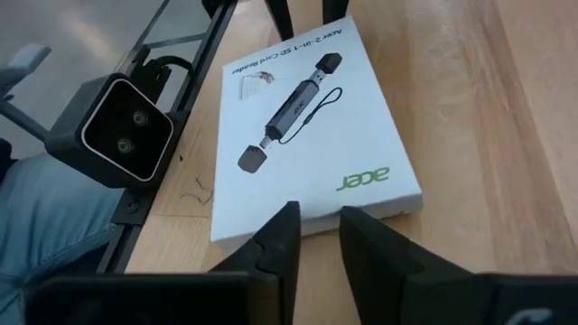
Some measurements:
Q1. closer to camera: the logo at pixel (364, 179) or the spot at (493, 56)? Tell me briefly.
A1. The logo at pixel (364, 179).

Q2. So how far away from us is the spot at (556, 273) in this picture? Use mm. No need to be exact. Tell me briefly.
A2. 94 millimetres from the camera.

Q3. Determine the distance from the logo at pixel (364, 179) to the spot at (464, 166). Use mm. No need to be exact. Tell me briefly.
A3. Roughly 48 millimetres in a straight line.

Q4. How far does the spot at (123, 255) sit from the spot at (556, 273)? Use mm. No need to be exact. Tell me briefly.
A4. About 186 millimetres, straight-line.

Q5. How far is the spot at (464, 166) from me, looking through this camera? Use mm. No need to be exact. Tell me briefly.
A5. 124 millimetres, roughly.

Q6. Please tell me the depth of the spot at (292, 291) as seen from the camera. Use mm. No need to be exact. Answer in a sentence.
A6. The camera is 78 millimetres from the spot at (292, 291).

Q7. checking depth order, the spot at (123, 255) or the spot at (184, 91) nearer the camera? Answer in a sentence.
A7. The nearer one is the spot at (123, 255).

